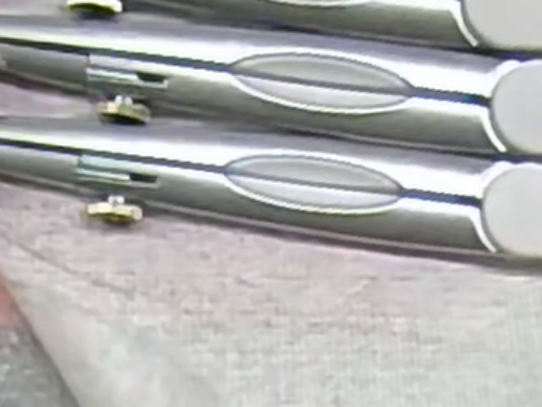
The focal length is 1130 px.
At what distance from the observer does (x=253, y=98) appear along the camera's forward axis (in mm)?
176

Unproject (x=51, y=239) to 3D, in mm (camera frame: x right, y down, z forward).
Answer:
(-33, 6, 176)

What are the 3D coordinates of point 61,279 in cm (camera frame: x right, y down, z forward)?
(-3.2, 1.2, 17.4)

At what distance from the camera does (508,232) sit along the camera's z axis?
0.572ft

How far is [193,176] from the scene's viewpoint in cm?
17.4

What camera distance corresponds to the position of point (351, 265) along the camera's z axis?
17.9 cm

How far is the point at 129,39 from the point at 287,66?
0.079ft

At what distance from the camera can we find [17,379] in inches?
6.70

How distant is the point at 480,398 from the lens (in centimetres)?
17.3

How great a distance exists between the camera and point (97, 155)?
174 mm

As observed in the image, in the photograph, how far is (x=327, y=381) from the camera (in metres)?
0.172

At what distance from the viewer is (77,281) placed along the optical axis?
17.3 centimetres

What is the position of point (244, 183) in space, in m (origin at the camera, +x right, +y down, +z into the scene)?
(-0.004, -0.003, 0.175)
